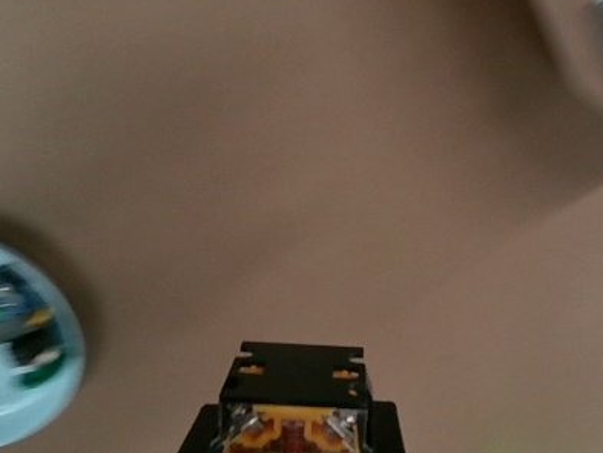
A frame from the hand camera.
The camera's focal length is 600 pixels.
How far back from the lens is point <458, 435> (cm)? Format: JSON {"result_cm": 52.2}
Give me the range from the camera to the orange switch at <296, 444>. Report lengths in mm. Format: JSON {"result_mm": 126}
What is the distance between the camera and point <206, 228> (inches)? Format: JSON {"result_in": 15.7}
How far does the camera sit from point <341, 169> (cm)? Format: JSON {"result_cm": 39.0}
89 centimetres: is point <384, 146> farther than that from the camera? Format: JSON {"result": false}
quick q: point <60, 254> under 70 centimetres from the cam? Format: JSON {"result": true}
